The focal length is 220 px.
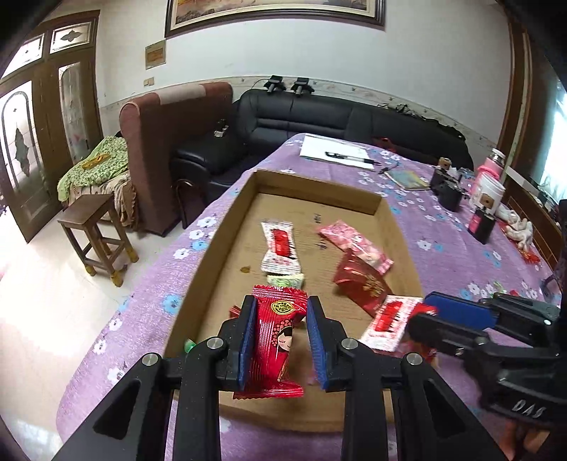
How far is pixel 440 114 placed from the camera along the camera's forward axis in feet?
3.656

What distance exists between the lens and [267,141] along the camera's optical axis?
136.7 cm

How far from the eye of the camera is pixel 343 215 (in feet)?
1.025

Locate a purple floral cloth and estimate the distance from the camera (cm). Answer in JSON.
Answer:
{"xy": [443, 255], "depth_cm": 27.0}

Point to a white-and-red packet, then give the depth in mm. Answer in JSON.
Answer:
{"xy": [280, 248], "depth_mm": 227}

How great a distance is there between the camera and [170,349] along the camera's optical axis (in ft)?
0.417

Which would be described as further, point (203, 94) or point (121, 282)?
point (203, 94)

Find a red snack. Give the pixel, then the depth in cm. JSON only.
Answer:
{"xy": [275, 340], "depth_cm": 10.2}

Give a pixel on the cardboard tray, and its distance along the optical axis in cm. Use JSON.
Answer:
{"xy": [393, 227], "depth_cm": 25.9}

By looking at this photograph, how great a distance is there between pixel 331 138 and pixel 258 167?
1.029 ft

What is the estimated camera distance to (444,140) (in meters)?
1.098

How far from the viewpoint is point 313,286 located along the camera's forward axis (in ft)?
0.703

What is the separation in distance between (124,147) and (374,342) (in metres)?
2.440

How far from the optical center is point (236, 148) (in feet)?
4.347

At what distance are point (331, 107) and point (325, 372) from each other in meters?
1.537

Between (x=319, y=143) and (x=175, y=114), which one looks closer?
(x=319, y=143)

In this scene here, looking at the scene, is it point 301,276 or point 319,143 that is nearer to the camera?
point 301,276

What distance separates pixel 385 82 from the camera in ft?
3.738

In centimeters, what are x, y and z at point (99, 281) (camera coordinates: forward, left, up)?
(102.6, 116.6, -23.9)

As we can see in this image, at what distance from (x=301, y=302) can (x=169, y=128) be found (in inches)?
51.50

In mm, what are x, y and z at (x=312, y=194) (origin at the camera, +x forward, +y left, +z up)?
(323, -48, 77)
